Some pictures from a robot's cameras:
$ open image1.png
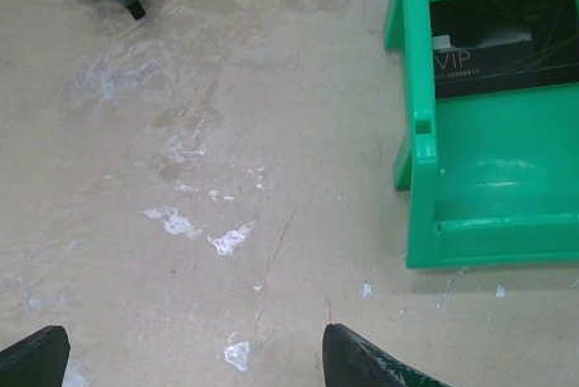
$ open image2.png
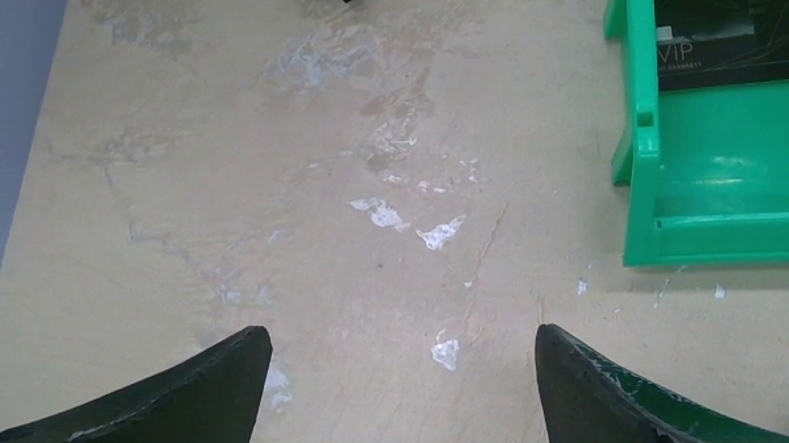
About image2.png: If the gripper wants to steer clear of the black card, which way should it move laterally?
left

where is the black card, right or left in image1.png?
right

